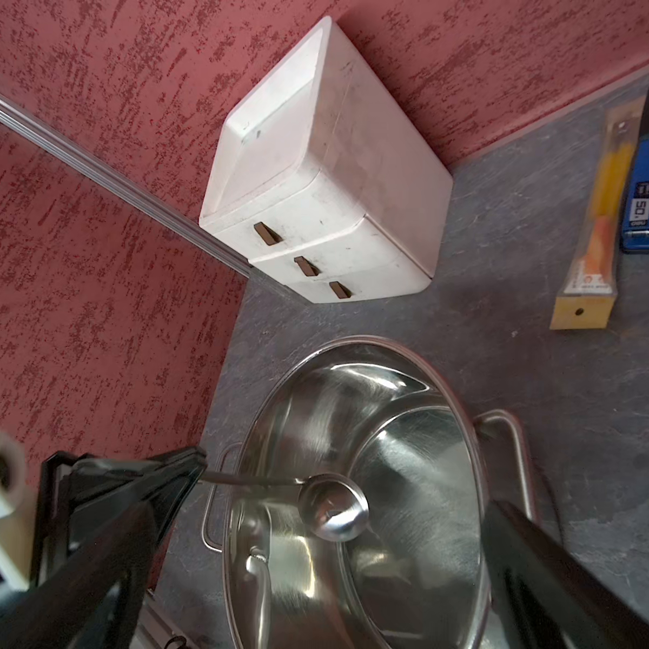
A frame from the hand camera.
fingertips to the steel pot at (364,415), forward component along the gripper's axis only? Answer in inches. Leave out the unit.
10.7
The white box at (324,160) - up or down from the gripper's centerline in the wrist image?
up
How big is the sideways gap from the hand to the white box at (324,160), and which way? Answer in inches.
0.4 to the right
